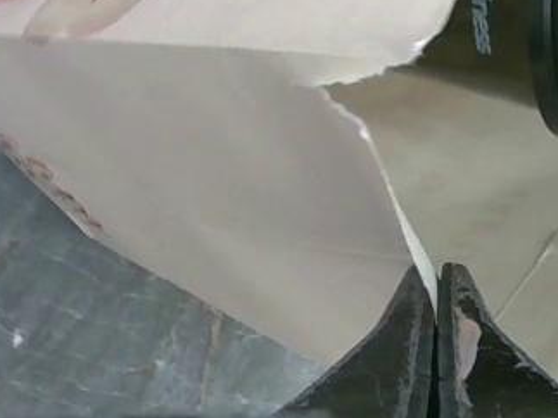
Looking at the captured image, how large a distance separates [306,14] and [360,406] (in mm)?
55

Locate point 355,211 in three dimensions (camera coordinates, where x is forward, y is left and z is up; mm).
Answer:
(126, -13, 0)

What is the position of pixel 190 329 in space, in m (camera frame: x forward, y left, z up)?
(0.364, 0.038, -0.055)

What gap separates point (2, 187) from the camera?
357mm

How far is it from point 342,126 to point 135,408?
0.892 ft

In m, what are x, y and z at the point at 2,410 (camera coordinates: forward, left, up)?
(0.340, 0.110, -0.082)

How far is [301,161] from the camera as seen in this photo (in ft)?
0.414

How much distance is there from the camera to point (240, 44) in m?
0.111

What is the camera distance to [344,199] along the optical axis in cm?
12.6

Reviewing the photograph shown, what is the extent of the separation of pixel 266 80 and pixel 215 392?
270 millimetres

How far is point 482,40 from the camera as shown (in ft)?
0.497

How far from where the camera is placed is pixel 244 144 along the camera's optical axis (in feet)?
0.443

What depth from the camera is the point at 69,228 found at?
14.18 inches

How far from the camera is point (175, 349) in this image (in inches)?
14.21

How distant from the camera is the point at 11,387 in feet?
1.123

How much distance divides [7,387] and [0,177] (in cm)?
9.0
